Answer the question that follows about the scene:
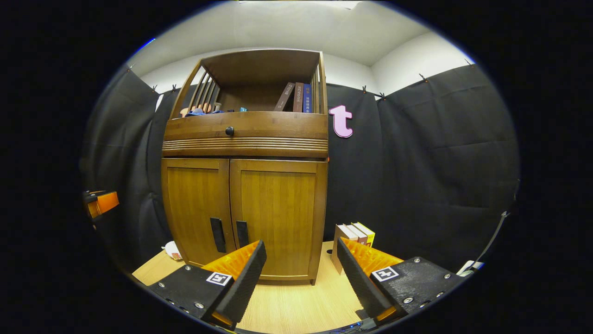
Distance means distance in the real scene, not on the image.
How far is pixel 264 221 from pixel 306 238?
151 mm

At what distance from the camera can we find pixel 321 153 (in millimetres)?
427

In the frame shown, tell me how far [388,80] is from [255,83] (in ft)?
6.416

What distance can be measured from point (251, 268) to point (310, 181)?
1.136 feet

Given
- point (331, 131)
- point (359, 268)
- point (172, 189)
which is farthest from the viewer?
point (331, 131)

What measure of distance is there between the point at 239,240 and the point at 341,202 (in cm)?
82.9

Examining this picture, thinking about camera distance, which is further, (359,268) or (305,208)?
(305,208)

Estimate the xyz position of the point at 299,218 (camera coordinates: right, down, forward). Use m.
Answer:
(0.004, 0.165, 0.425)

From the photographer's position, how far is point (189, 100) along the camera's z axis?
828mm

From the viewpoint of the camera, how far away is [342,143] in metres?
1.067

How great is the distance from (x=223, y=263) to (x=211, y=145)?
39.9 cm

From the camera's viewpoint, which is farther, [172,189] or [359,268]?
[172,189]

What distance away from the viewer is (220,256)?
38.9 cm

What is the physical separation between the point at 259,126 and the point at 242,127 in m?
0.054

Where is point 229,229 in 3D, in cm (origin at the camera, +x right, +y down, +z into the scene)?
(-21.5, 21.0, 39.6)

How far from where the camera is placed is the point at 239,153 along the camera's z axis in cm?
39.8

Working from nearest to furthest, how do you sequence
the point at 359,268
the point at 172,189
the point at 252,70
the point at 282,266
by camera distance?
the point at 359,268
the point at 172,189
the point at 282,266
the point at 252,70

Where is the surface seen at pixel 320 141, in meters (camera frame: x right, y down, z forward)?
(0.068, -0.098, 0.432)

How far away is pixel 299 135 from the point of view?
0.426 m

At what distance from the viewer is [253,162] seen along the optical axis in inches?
15.91

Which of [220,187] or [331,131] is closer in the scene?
[220,187]

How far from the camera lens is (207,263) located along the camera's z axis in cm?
38.3

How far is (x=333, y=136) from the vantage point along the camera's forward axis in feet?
3.482
